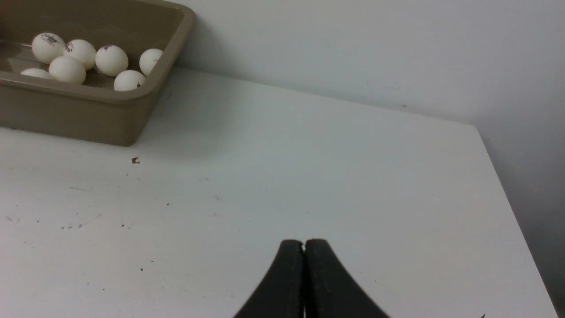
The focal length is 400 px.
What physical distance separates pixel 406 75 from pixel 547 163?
0.31 meters

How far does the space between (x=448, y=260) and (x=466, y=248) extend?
0.109 feet

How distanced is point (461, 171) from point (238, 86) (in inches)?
13.16

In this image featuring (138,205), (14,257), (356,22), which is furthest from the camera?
(356,22)

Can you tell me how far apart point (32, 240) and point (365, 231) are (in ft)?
1.03

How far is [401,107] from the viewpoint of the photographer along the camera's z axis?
62.0cm

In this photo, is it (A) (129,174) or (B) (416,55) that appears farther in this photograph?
(B) (416,55)

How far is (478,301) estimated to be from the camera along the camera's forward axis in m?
0.39

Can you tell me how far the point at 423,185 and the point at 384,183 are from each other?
5.3 centimetres

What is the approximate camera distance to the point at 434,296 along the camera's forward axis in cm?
38.5

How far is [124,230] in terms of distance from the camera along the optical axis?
373mm

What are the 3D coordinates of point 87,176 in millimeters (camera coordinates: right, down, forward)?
(-209, 10, 413)

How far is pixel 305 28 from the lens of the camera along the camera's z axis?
0.54 m

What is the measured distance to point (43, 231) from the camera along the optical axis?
0.36 metres

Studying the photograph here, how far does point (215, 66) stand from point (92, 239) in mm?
321

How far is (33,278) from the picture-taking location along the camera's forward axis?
1.069 feet

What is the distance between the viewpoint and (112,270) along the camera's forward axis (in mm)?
343

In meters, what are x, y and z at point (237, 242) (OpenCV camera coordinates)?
(-0.051, 0.073, 0.387)

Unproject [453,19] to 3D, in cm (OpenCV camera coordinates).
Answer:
(21.3, -19.2, 52.6)

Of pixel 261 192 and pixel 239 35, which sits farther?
pixel 239 35

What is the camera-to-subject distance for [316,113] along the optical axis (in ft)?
1.88

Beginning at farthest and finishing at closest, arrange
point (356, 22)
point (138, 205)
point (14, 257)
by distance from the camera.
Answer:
point (356, 22)
point (138, 205)
point (14, 257)

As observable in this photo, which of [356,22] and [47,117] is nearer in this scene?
[47,117]
